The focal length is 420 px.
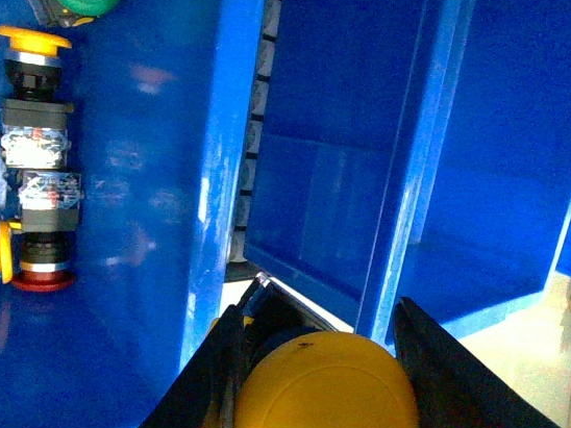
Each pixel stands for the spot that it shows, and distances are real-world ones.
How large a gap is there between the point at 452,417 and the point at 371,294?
0.701 feet

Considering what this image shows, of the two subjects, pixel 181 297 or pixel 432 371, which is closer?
pixel 432 371

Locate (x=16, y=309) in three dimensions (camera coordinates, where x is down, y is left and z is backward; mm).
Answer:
(59, 166, -247)

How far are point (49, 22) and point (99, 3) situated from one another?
6.0 centimetres

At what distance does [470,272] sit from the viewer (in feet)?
1.621

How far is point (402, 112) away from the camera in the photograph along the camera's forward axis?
25.5 cm

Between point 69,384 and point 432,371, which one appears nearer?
point 432,371

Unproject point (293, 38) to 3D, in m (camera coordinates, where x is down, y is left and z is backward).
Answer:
(-0.151, -0.006, -0.360)

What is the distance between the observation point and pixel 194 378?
0.070 meters

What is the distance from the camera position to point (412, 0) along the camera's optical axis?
0.253m

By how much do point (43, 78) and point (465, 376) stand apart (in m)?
0.258

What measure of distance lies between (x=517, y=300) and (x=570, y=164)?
0.535 feet

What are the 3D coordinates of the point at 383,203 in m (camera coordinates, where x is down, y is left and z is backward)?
(-0.007, -0.063, -0.269)

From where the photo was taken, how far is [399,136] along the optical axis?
0.258m

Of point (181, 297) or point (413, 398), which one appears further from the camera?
point (181, 297)

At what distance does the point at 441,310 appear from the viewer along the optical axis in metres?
0.354

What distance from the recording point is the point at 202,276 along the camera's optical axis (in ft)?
0.564

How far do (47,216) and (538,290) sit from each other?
0.488m

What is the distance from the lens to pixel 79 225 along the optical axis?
28.1 centimetres

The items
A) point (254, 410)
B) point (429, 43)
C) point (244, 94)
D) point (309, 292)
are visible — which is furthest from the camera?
point (309, 292)

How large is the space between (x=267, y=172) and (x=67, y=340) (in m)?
0.223

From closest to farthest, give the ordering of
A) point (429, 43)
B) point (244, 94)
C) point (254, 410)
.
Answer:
point (254, 410) < point (244, 94) < point (429, 43)

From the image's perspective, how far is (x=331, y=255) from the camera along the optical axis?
12.55 inches
